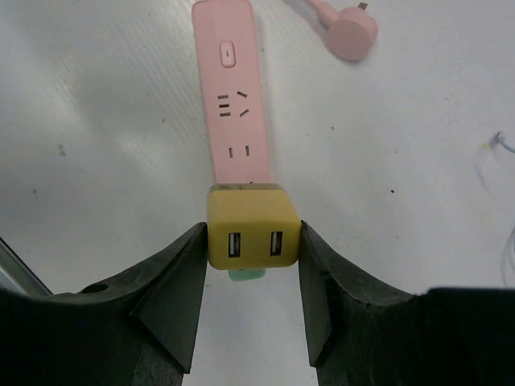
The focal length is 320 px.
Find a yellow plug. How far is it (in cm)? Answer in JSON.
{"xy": [253, 219], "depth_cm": 13.2}
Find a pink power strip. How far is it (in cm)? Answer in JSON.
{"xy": [224, 27], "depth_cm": 22.4}
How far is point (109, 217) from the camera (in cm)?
26.5
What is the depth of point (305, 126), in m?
0.27
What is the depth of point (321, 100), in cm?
26.9
